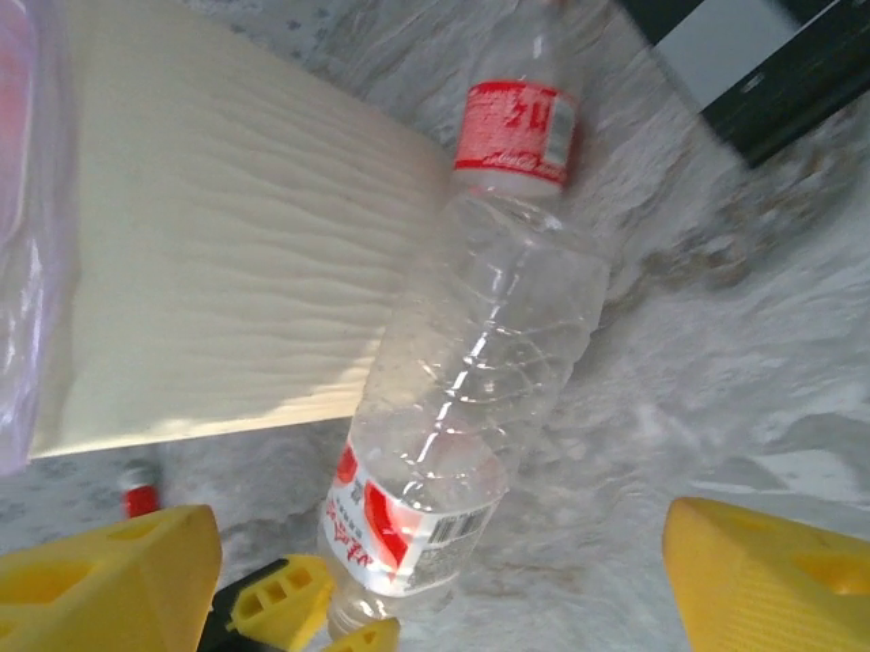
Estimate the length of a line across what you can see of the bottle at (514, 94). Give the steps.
Real span ≈ 5.6 cm
Endpoints: (470, 88), (576, 104)
Span in the image = √((576 − 470)² + (104 − 88)²) = 107 px
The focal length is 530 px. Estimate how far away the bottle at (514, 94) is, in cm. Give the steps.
Distance = focal length × real span / span in the image = 530 × 5.6 / 107 = 27.7 cm
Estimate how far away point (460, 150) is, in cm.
28.7
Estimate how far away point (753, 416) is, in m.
0.231
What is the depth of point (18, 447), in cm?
19.8
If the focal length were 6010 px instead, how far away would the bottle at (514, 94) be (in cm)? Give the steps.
Distance = focal length × real span / span in the image = 6010 × 5.6 / 107 = 314.5 cm
